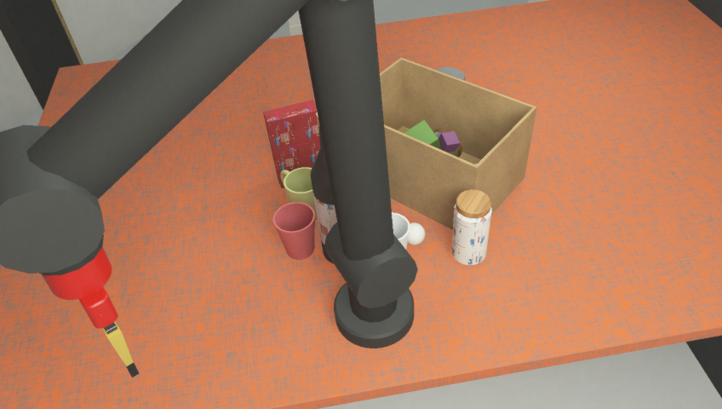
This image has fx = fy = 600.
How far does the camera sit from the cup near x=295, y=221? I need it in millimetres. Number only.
1077
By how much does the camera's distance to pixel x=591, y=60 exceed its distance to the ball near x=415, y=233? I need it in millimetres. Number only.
415
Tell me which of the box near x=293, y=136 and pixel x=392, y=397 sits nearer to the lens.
box near x=293, y=136
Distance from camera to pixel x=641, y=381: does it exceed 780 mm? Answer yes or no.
Yes
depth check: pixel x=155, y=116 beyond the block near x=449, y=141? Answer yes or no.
No
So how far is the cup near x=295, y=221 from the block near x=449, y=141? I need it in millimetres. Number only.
311
